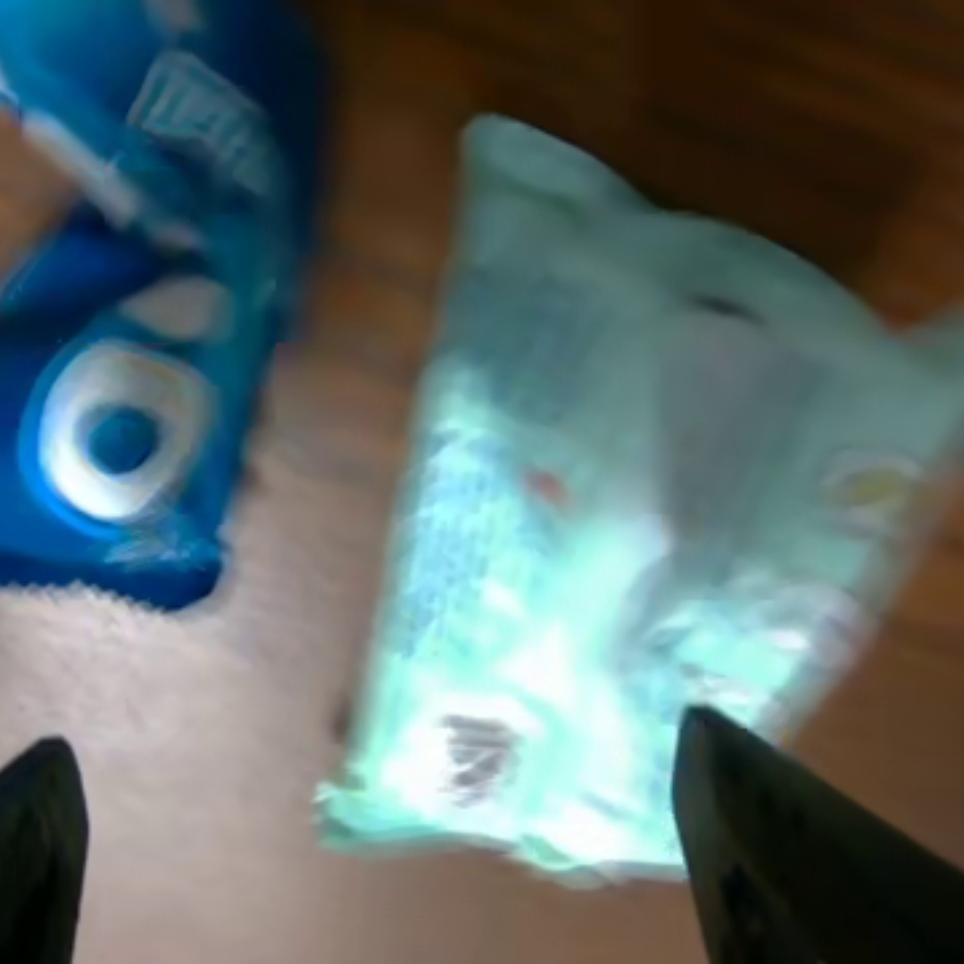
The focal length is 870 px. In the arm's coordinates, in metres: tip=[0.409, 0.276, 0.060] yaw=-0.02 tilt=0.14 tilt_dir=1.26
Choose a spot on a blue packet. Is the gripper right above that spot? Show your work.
Blue packet: at (54, 477)
Where the gripper would land: (340, 560)
Error right in the picture ≈ -0.038 m
Error up in the picture ≈ 0.027 m
Picture right, in the arm's axes = (cos(yaw), sin(yaw)) = (cos(-0.02), sin(-0.02)) = (1.000, -0.020)
Picture up, in the arm's axes = (-sin(yaw), cos(yaw)) = (0.020, 1.000)
Move = error right · picture right + error up · picture up = -0.038 · (1.000, -0.020) + 0.027 · (0.020, 1.000) = (-0.037, 0.028) m
New position = tip + move = (0.409, 0.276) + (-0.037, 0.028) = (0.372, 0.304) m
Length of the move = √((-0.037)² + 0.028²) = 0.046 m
Lined up (within 0.02 m)? 0.046 ≥ 0.02, so no
